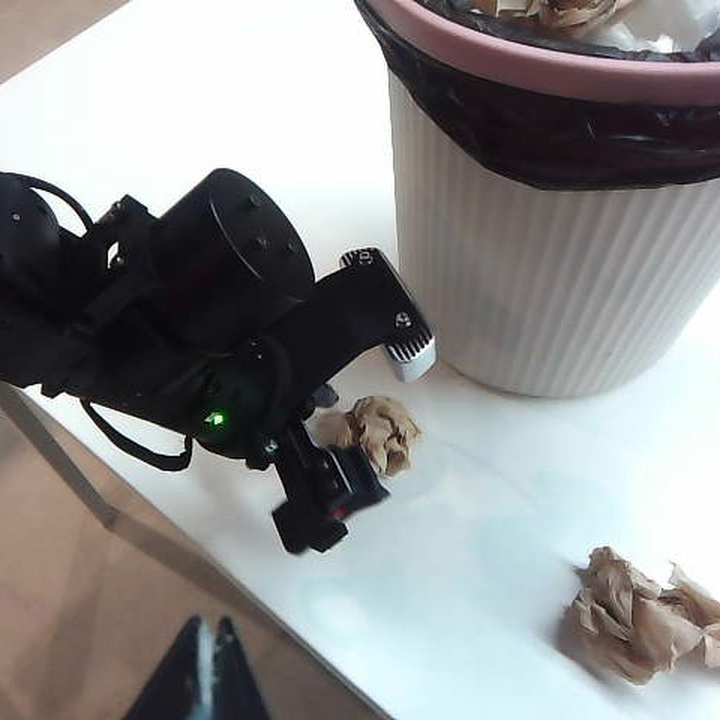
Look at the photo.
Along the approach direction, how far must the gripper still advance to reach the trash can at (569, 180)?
21.7 cm.

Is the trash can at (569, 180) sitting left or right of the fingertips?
Right.

